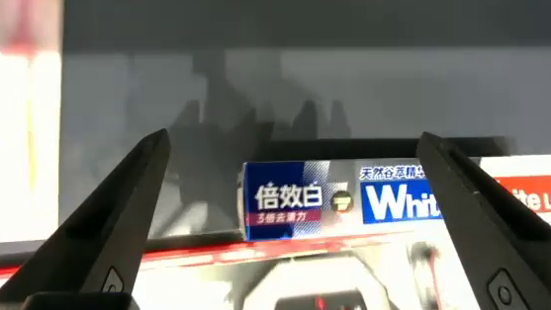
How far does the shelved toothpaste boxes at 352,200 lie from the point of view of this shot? Approximately 184 millimetres.
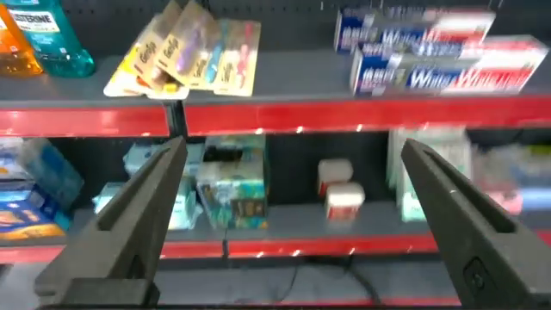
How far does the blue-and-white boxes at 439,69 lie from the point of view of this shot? Approximately 359 millimetres.
